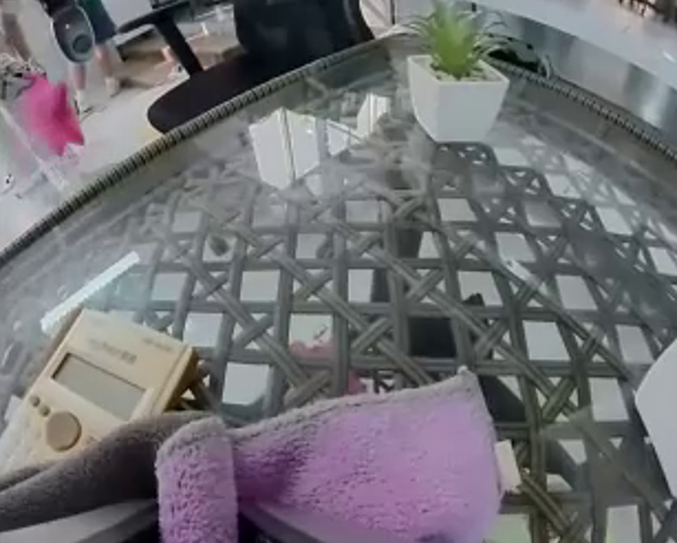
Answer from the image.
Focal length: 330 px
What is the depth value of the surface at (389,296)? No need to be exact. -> 18 cm
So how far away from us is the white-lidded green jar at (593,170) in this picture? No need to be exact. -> The camera can't see the white-lidded green jar from here.
